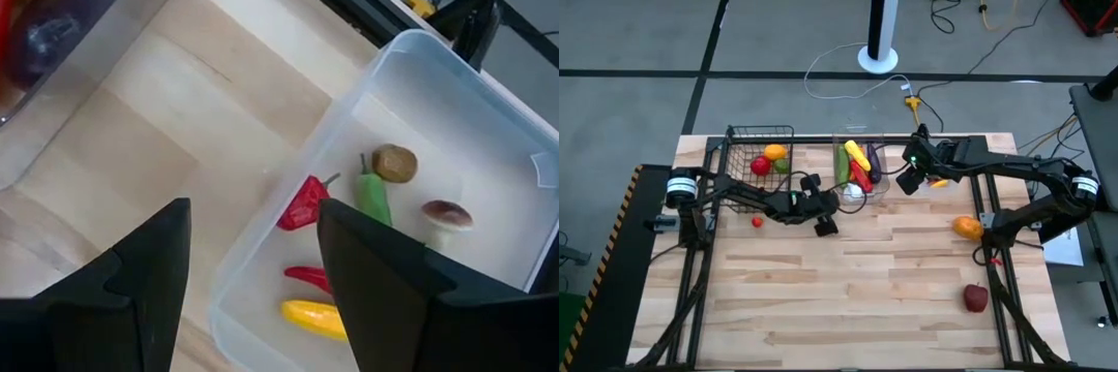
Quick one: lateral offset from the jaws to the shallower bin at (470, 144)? right by 14.6 centimetres
